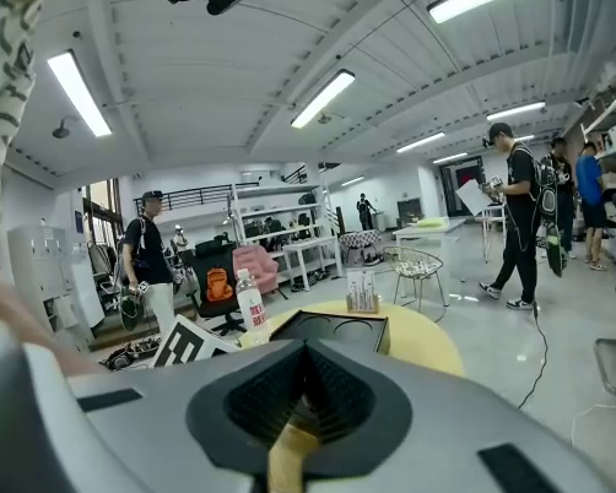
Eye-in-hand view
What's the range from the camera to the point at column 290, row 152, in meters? around 3.98 m
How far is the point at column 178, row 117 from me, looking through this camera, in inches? around 77 in
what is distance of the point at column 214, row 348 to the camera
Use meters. around 0.13 m
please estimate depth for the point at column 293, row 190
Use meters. around 3.73 m
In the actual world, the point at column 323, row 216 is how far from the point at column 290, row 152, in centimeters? around 165 cm
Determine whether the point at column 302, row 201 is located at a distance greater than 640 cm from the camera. no
